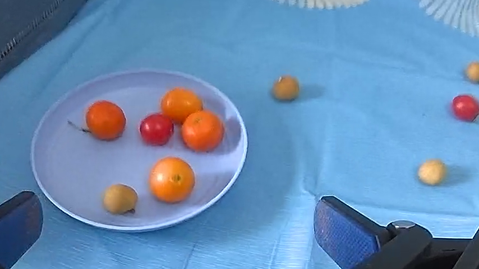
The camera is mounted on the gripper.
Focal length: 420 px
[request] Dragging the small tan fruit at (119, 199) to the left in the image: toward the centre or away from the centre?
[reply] away from the centre
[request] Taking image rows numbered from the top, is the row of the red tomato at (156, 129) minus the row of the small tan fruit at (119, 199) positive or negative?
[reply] negative
